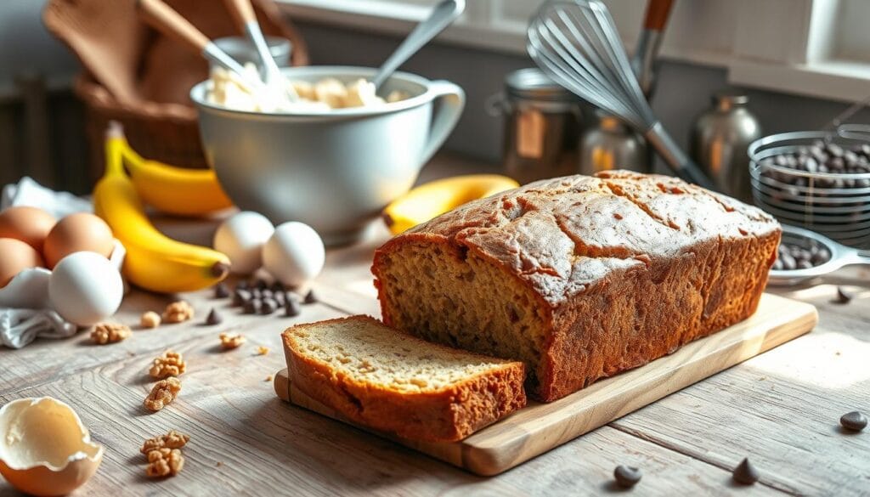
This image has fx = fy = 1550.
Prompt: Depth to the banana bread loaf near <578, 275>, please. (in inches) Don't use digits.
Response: Thirty-six inches

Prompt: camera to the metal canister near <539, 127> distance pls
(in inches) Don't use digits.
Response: Fifty-one inches

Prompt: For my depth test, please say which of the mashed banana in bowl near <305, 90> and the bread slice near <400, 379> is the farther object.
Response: The mashed banana in bowl

